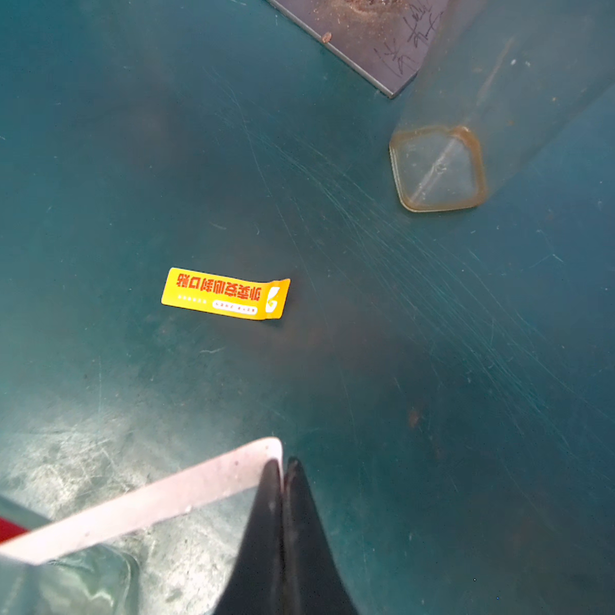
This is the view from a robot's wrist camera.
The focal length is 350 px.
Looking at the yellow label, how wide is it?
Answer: 2.1 cm
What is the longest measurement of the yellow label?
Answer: 7.3 cm
